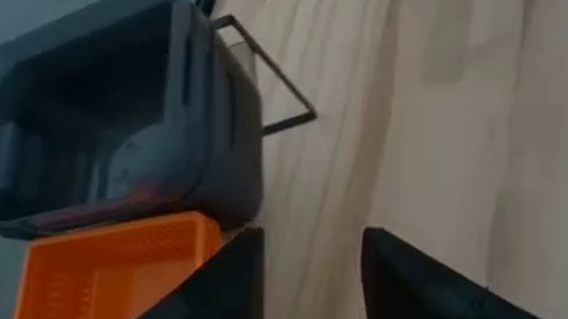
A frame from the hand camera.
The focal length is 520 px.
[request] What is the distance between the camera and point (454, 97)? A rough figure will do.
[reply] About 20 inches.
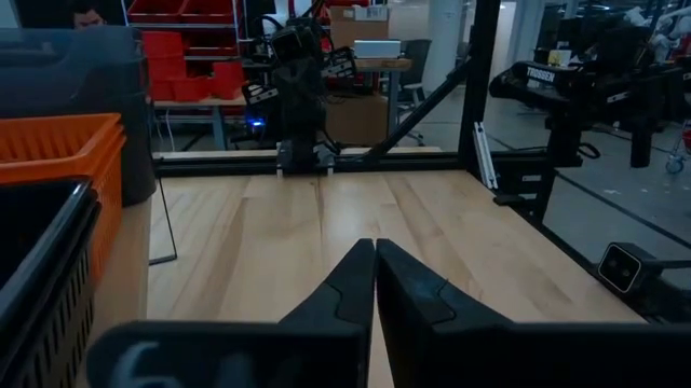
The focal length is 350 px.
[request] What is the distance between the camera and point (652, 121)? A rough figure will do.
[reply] About 24 inches.
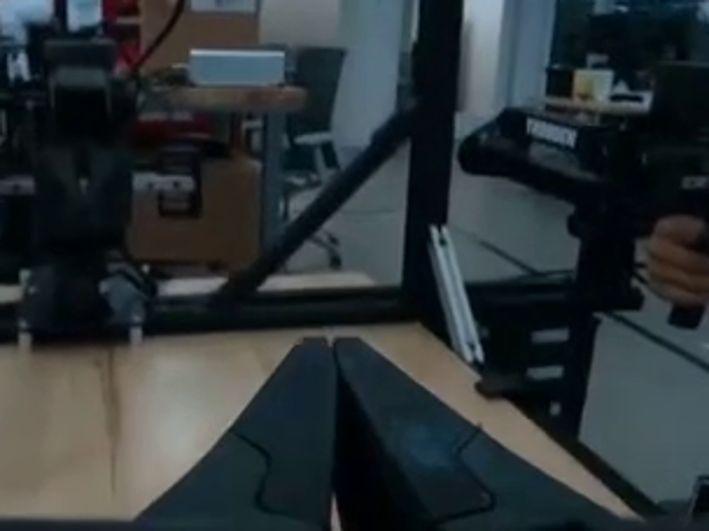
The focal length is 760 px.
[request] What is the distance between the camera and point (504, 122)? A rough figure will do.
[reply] About 36 inches.
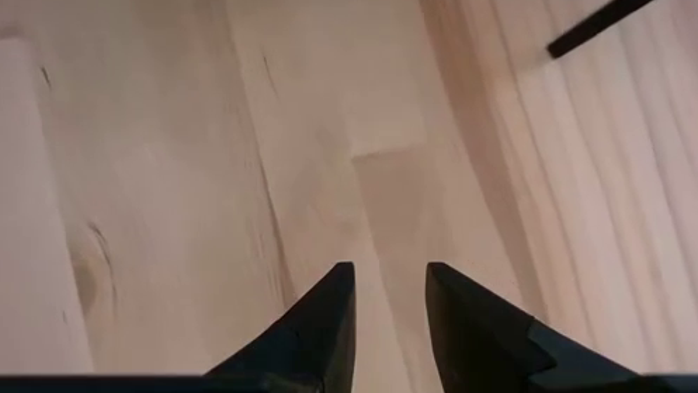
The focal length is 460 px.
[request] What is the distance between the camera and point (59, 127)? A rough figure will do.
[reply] About 8 inches.
